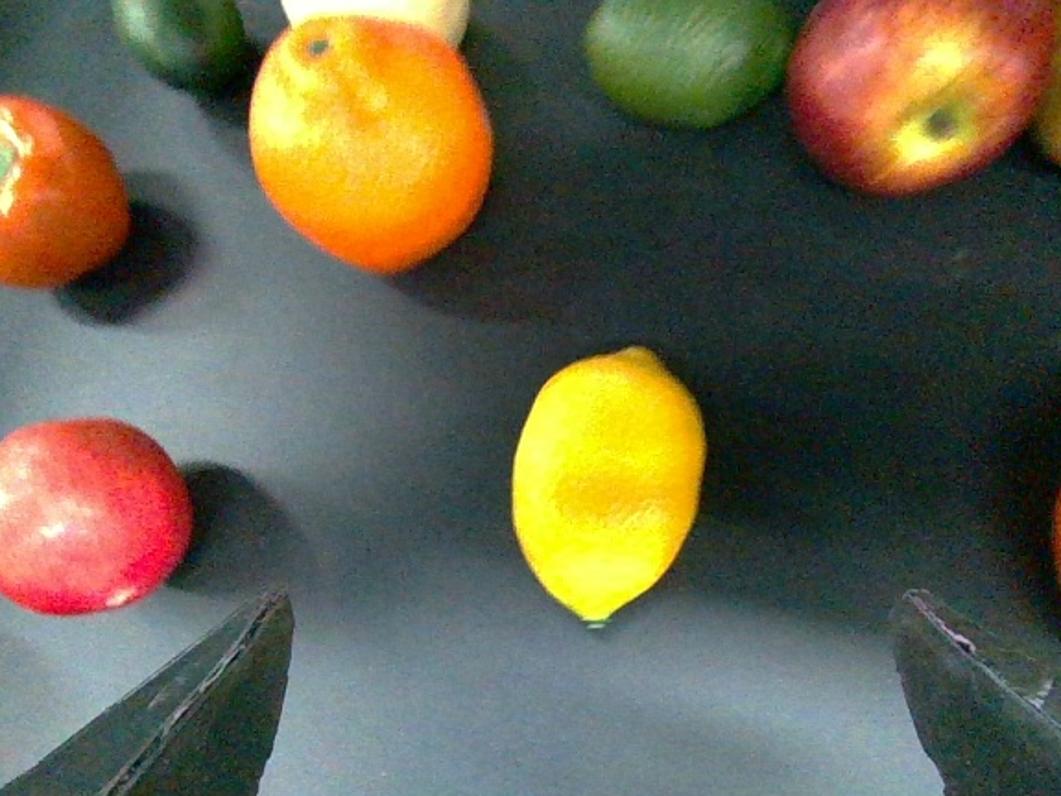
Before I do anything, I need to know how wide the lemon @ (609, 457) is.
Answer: 64 millimetres.
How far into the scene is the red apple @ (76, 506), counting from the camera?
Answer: 271 millimetres.
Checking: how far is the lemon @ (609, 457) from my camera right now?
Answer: 234 millimetres.
